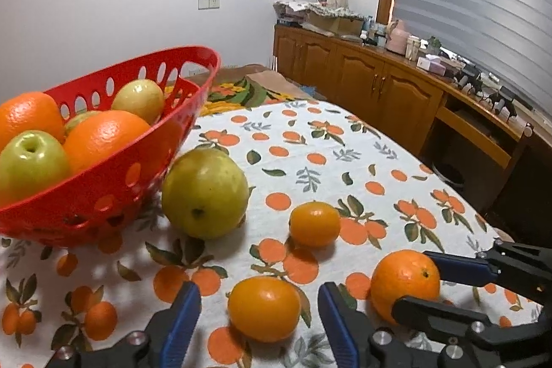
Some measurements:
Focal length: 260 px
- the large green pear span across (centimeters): 5.6
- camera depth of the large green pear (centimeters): 14.5
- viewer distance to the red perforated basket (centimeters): 11.7
